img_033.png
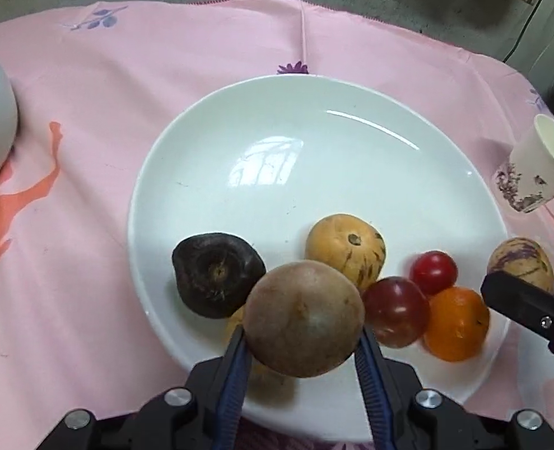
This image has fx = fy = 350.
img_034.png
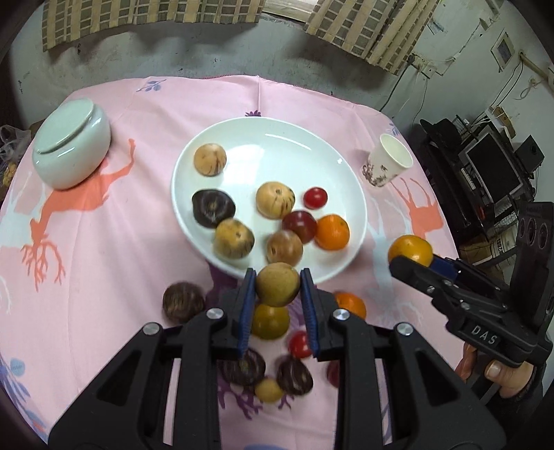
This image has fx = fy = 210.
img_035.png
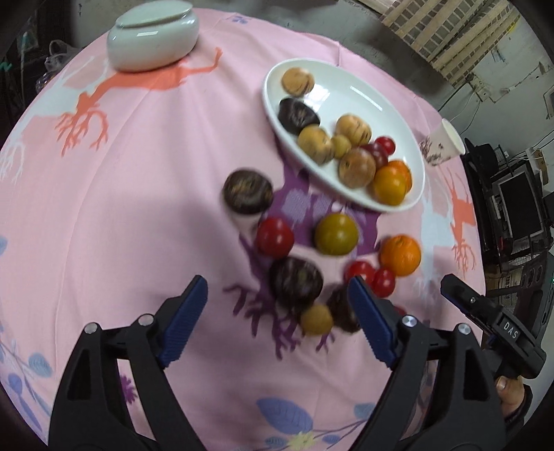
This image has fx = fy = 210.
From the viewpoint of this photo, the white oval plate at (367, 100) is twenty-nine centimetres away.
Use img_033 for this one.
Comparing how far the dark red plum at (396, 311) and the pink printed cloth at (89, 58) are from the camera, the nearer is the dark red plum.
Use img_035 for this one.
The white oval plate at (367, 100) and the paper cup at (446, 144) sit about sixteen centimetres from each other.
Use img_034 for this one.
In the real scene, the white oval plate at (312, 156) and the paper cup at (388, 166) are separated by twelve centimetres, point to point.
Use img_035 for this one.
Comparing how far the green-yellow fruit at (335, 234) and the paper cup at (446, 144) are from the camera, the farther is the paper cup.
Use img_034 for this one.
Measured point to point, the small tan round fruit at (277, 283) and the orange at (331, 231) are fourteen centimetres apart.
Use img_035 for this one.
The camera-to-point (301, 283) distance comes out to sixteen centimetres.
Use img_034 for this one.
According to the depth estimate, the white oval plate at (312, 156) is thirty-three centimetres from the camera.
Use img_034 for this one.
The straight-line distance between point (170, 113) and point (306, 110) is twenty-six centimetres.
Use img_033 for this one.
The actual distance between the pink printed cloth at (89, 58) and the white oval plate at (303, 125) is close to twenty-one centimetres.
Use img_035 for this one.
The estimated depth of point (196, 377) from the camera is thirteen centimetres.
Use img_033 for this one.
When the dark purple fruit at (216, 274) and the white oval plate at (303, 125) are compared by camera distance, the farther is the white oval plate.
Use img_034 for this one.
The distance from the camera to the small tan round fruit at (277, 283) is eleven centimetres.
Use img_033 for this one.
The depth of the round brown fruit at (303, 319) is ten centimetres.
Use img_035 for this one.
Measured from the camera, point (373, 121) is twenty-nine centimetres away.
